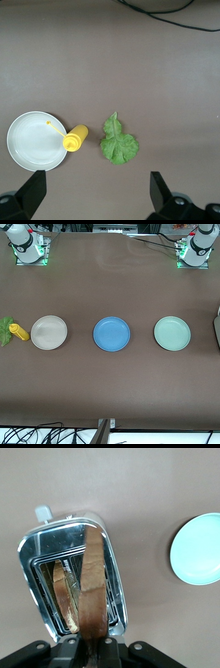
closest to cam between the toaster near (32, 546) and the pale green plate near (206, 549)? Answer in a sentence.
Comparing the toaster near (32, 546) and the pale green plate near (206, 549), the smaller distance from the camera belongs to the toaster.
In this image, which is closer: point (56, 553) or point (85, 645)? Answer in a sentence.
In the depth comparison of point (56, 553) and point (85, 645), the closer one is point (85, 645).
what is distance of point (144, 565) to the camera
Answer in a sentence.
Point (144, 565) lies at roughly 499 millimeters from the camera.
